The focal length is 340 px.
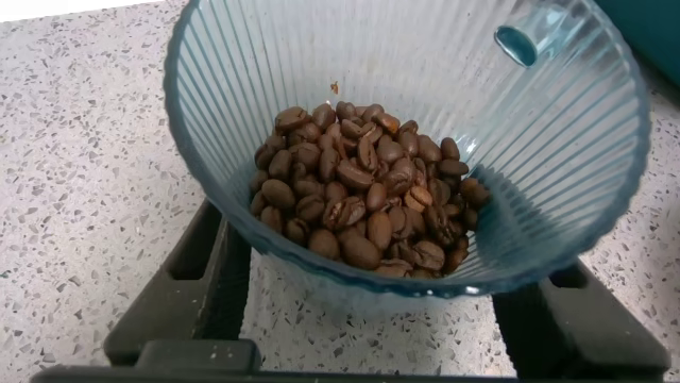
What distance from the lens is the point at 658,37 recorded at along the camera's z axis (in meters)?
0.187

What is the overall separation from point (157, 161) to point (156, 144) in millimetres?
11

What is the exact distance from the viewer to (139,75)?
193 millimetres

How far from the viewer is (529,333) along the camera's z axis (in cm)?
8.2

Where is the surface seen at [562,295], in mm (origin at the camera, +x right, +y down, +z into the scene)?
(52, 24, 77)

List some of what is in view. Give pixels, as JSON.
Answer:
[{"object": "cup", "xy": [404, 138]}, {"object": "solid", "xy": [366, 197]}]

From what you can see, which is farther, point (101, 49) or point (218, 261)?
point (101, 49)

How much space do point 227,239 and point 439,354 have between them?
10.1 cm

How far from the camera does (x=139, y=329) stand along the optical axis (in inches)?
2.62

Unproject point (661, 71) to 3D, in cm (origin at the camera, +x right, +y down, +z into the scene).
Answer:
(19.5, -7.0, 20.3)

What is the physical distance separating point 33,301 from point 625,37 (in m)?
0.336

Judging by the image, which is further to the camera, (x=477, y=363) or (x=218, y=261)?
(x=477, y=363)

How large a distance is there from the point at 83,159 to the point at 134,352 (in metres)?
0.143

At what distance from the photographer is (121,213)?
156mm

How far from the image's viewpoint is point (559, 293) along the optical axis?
7.7cm

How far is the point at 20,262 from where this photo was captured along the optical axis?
14.4cm

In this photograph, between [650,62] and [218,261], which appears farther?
[650,62]

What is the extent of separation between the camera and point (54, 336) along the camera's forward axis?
0.435ft
